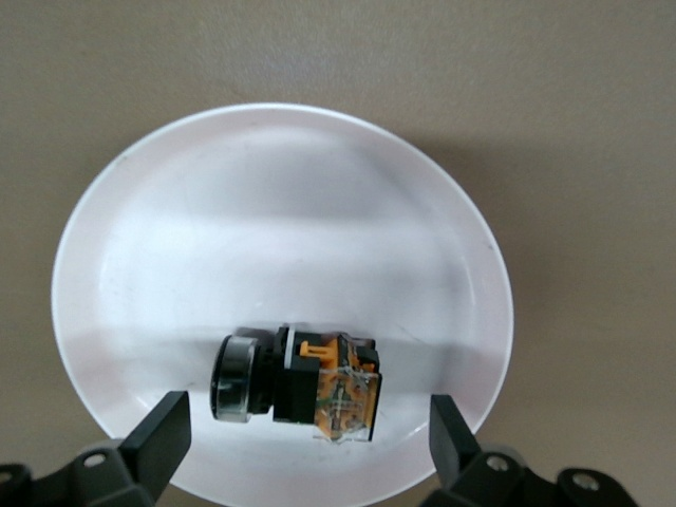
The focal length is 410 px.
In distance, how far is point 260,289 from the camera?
0.584ft

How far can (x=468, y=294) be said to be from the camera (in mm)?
172

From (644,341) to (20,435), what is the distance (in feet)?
1.01

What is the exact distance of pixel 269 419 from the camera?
19.8cm

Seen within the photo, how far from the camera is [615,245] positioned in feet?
0.56

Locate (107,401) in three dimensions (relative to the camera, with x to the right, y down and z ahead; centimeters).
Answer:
(-10.5, 6.6, 18.2)

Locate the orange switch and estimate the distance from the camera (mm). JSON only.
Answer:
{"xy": [301, 382], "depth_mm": 160}

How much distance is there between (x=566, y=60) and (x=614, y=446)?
0.18 m

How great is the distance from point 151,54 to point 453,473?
0.577ft

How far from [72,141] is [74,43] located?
0.118 feet

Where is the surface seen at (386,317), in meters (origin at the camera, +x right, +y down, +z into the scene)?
(0.020, 0.028, 0.181)

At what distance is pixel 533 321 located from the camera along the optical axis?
18.2 cm

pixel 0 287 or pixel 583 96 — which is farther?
pixel 0 287

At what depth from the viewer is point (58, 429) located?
208 millimetres

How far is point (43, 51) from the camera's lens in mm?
152

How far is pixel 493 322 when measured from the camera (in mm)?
166

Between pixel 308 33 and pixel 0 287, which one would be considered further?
pixel 0 287
